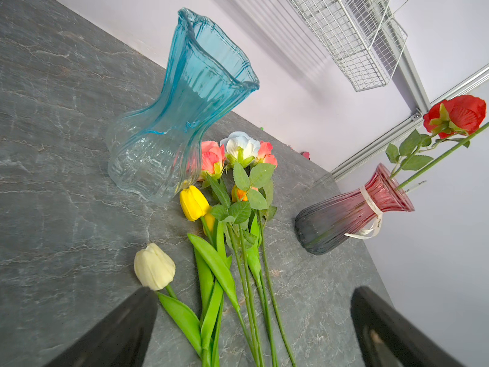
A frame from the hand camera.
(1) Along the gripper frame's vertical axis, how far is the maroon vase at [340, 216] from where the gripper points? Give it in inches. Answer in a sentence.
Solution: The up/down offset of the maroon vase at [340, 216] from the tool axis, in the end effector's frame, is 6.5in down.
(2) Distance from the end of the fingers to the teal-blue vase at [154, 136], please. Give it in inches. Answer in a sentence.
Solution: Right now, the teal-blue vase at [154, 136] is 7.2in from the gripper tips.
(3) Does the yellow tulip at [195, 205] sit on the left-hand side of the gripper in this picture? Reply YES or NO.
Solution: YES.
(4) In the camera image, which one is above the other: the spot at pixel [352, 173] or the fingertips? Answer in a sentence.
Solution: The spot at pixel [352, 173] appears above the fingertips in the camera image.
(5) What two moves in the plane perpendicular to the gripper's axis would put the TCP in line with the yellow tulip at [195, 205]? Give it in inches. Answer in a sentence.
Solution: The sideways and vertical offset from the gripper's axis to the yellow tulip at [195, 205] is 2.9in left and 2.5in down.
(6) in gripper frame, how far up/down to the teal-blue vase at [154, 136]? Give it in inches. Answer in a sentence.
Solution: The up/down offset of the teal-blue vase at [154, 136] from the tool axis, in gripper coordinates, is 1.2in up.
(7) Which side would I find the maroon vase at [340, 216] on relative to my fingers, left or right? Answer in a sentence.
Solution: Measured against the claw, the maroon vase at [340, 216] lies right.
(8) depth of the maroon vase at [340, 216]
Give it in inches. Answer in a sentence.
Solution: From the viewpoint of this photo, the maroon vase at [340, 216] is 16.8in away.
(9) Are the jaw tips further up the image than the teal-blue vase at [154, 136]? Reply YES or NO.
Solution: NO.
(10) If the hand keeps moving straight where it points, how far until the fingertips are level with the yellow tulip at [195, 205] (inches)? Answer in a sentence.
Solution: The approach-axis offset between the TCP and the yellow tulip at [195, 205] is 6.7in.
